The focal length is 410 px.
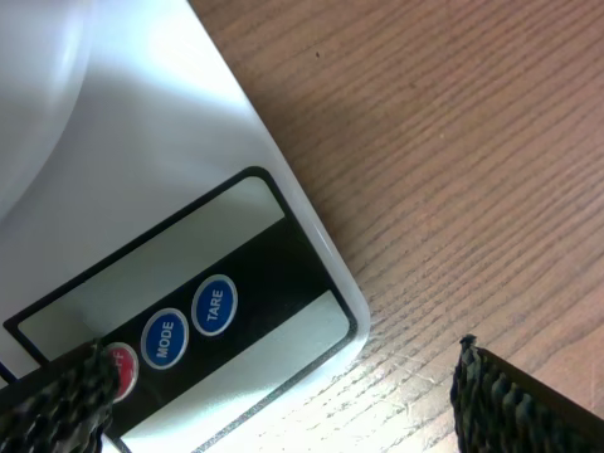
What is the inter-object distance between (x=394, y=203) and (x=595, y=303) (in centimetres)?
9.3

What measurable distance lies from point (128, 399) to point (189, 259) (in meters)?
0.037

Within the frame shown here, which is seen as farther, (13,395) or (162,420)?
(162,420)

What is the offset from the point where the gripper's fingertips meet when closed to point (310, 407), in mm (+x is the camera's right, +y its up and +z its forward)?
(7, -23, 33)

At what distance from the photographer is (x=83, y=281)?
89 millimetres

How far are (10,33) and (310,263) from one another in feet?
0.259

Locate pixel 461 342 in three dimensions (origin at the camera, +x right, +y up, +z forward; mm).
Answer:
(54, -40, 141)

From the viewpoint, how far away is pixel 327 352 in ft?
0.368

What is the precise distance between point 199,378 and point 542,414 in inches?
2.91

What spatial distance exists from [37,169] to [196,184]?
0.109 ft

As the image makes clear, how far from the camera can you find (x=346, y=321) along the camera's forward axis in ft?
0.371

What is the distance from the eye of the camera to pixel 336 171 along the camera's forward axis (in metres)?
0.127

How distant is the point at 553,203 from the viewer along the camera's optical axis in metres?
0.150

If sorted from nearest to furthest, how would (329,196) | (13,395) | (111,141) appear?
(13,395) < (111,141) < (329,196)

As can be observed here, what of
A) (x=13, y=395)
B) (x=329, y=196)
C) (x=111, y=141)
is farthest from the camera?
(x=329, y=196)

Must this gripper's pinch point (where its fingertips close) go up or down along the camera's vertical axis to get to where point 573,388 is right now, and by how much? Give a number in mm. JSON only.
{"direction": "down", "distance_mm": 27}

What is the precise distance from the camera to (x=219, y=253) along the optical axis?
3.88 inches

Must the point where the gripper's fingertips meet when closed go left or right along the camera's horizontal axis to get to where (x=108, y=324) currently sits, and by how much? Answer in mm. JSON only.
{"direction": "left", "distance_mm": 40}

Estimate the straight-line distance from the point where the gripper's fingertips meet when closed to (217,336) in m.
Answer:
0.019

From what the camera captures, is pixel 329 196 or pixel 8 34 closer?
pixel 8 34

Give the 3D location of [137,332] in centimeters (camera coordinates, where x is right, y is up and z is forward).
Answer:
(-3.9, -2.5, 9.5)

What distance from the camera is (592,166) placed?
154 mm

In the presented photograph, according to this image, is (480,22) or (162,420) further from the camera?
(480,22)

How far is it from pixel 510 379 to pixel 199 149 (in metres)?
0.081

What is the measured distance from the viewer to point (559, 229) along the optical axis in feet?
0.496

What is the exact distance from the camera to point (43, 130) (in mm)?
81

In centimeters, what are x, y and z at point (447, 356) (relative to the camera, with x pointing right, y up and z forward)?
(4.9, -4.4, 14.0)
